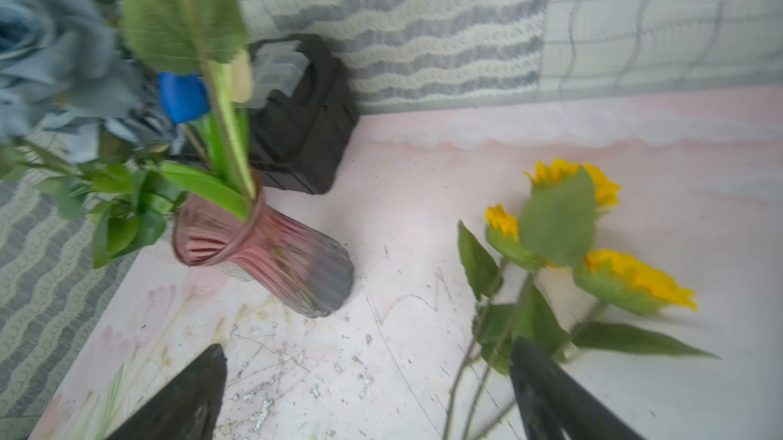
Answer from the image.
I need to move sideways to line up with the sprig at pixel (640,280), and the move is nine inches to the right.
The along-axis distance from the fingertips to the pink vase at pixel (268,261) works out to seven inches.
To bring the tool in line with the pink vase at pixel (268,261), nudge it left.
